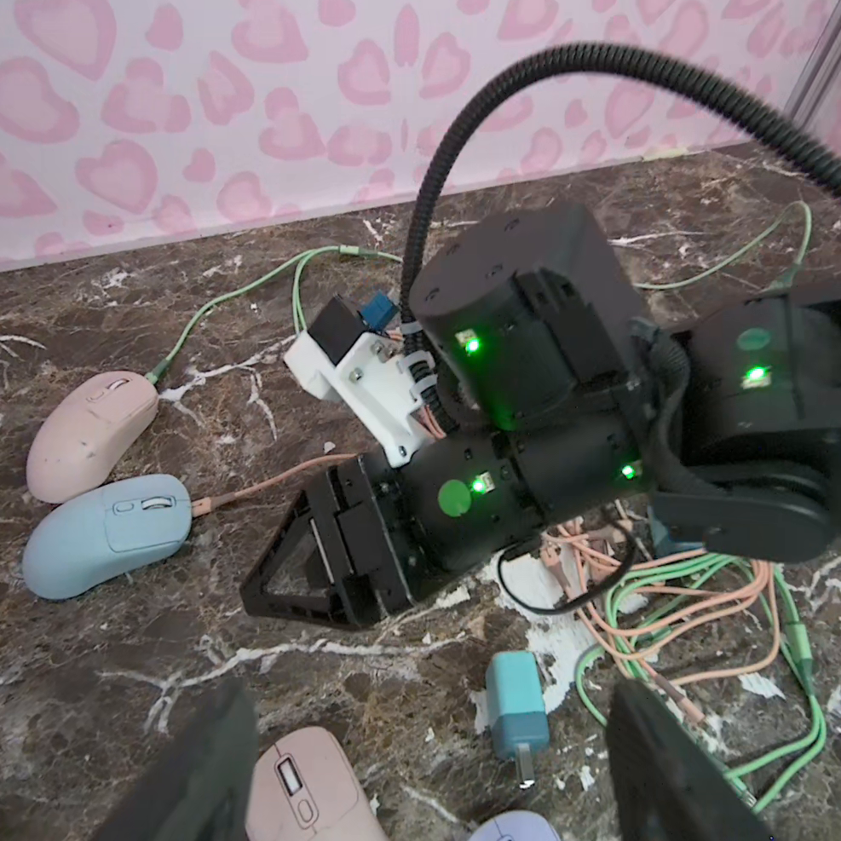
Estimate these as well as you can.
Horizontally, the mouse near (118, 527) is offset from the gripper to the left.
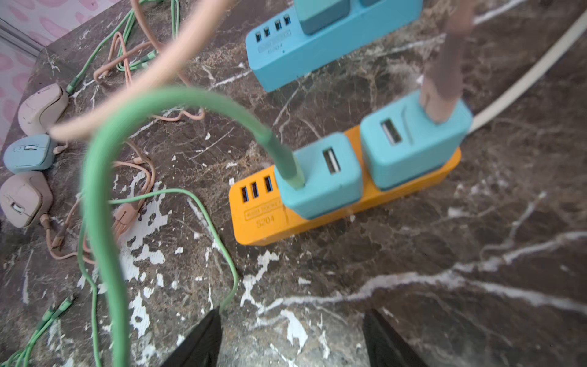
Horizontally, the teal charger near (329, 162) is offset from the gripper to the right.
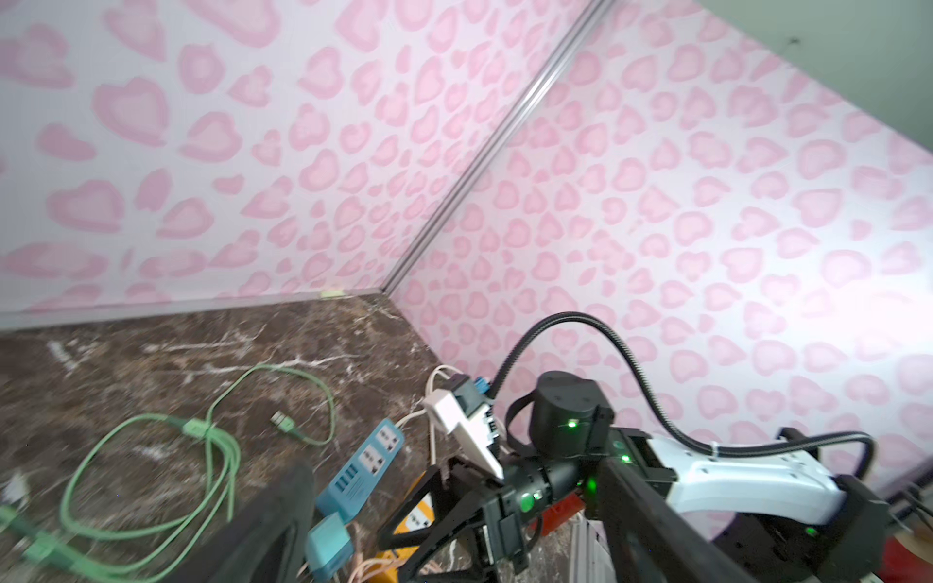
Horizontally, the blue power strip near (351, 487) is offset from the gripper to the left.
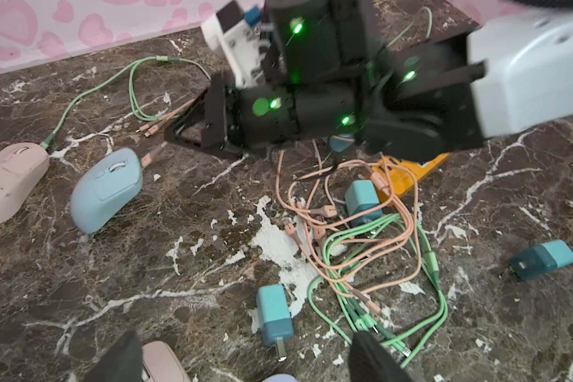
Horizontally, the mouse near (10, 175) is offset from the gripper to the left.
